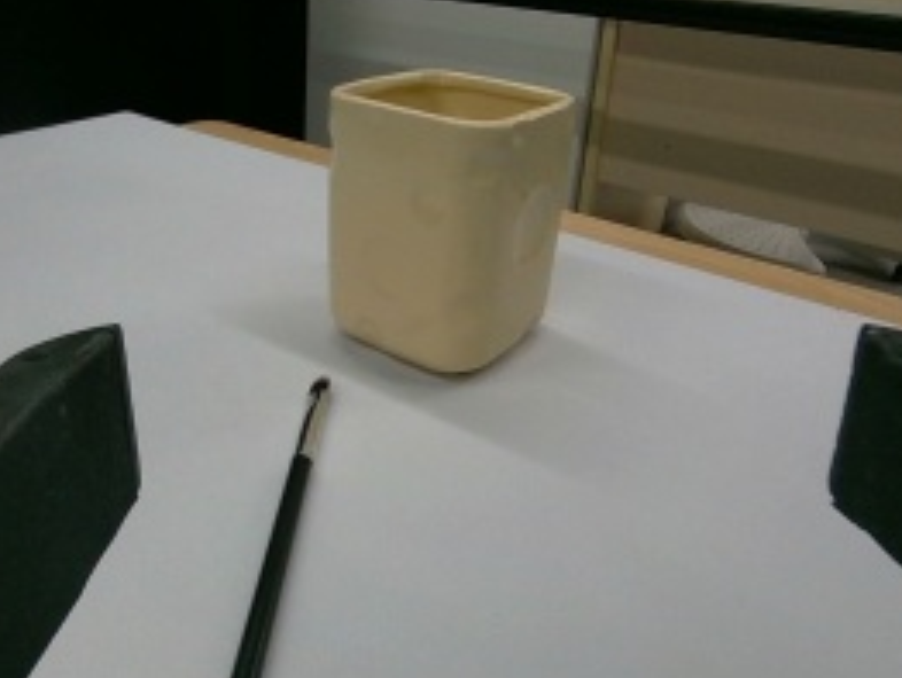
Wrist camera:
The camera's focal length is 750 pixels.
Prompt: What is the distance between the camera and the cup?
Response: approx. 26.9 centimetres

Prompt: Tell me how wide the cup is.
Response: approx. 9.3 centimetres

